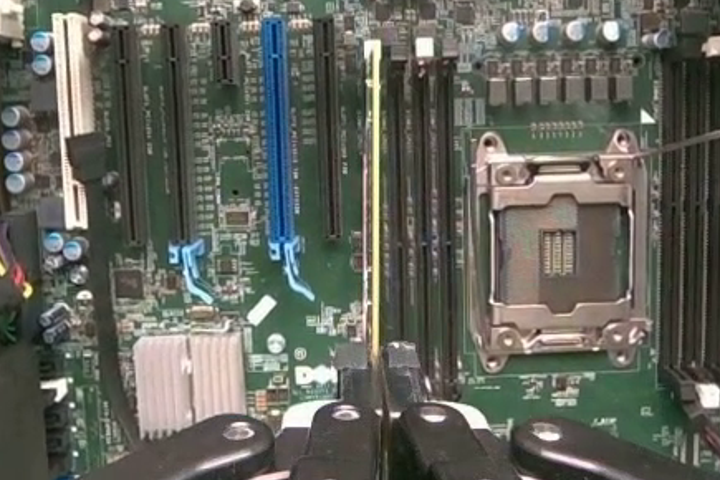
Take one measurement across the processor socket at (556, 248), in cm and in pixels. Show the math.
Physical size ≈ 8.4 cm
Edges: (556, 157), (558, 352)
Size in the image = √((558 - 556)² + (352 - 157)²) = 195 px
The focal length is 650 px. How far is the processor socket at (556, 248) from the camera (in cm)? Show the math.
Depth = focal length × physical size / size in the image = 650 × 8.4 / 195 = 28.0 cm
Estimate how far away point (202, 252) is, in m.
0.275
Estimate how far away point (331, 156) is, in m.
0.269
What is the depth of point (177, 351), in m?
0.271
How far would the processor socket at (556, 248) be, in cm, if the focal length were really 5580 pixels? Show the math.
Depth = focal length × physical size / size in the image = 5580 × 8.4 / 195 = 240.4 cm
